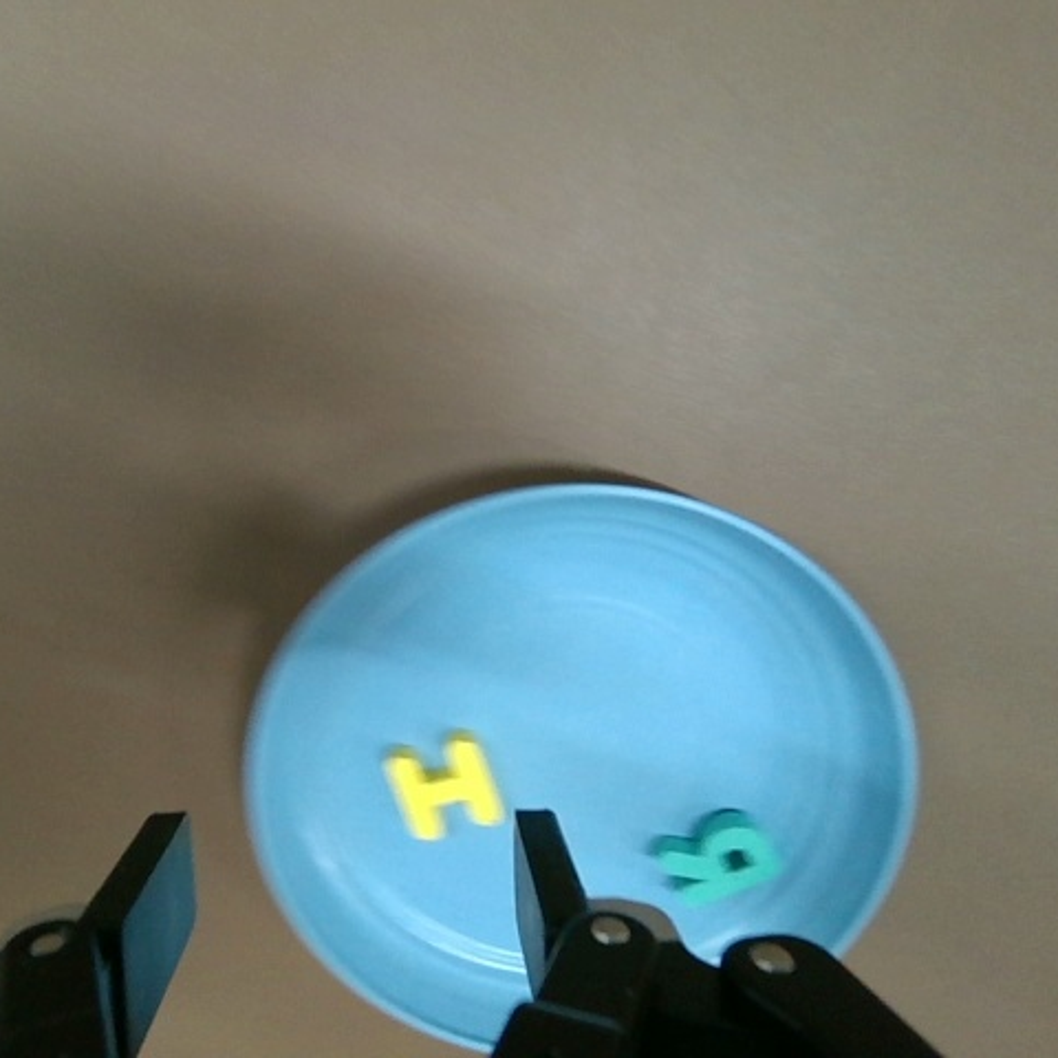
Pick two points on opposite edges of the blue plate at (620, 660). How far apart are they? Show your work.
True size ≈ 19.5 cm
Edge pixels: (252, 836), (892, 662)
Size in the image = √((892 - 252)² + (836 - 662)²) = 663 px
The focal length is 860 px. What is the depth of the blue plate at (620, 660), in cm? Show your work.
Distance from the camera = focal length · true size / size in the image = 860 · 19.5 / 663 = 25.3 cm
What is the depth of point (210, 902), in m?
0.302
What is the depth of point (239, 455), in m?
0.257
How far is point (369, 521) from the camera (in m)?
0.260
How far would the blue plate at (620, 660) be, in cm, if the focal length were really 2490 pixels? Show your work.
Distance from the camera = focal length · true size / size in the image = 2490 · 19.5 / 663 = 73.2 cm
